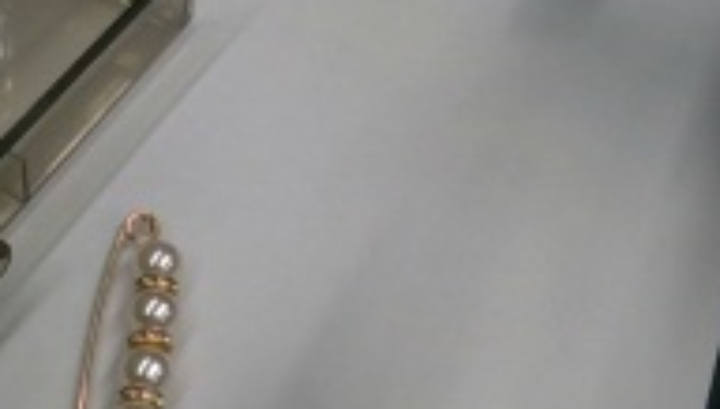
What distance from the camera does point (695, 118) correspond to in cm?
26.6

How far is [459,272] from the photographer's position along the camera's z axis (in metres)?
0.210

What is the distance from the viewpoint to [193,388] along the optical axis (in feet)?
0.570

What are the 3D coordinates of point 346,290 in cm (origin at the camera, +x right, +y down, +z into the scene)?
(-0.4, 2.1, 19.9)

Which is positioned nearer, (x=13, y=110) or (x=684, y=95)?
(x=13, y=110)

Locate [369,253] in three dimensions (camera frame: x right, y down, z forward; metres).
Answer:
(0.002, 0.012, 0.206)

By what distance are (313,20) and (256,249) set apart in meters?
0.083

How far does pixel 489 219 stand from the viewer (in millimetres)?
223

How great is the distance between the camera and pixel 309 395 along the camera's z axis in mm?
181

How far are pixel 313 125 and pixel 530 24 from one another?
0.088 m

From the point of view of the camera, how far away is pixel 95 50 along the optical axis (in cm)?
18.0

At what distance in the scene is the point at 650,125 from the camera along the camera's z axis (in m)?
0.259

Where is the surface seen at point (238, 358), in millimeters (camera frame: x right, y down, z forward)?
(-28, 35, 181)

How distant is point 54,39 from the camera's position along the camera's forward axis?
0.217 m

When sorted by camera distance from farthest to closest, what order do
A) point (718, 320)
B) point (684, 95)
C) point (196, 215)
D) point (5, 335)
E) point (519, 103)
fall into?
point (684, 95)
point (519, 103)
point (718, 320)
point (196, 215)
point (5, 335)

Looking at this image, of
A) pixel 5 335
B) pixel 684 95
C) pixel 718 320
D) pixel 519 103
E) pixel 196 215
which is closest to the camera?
pixel 5 335

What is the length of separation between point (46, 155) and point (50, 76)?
0.119 feet

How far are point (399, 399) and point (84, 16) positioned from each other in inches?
5.34

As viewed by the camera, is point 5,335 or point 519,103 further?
point 519,103

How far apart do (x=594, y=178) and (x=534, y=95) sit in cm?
3.1

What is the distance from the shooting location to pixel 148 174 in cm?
20.1

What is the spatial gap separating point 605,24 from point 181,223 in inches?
6.30
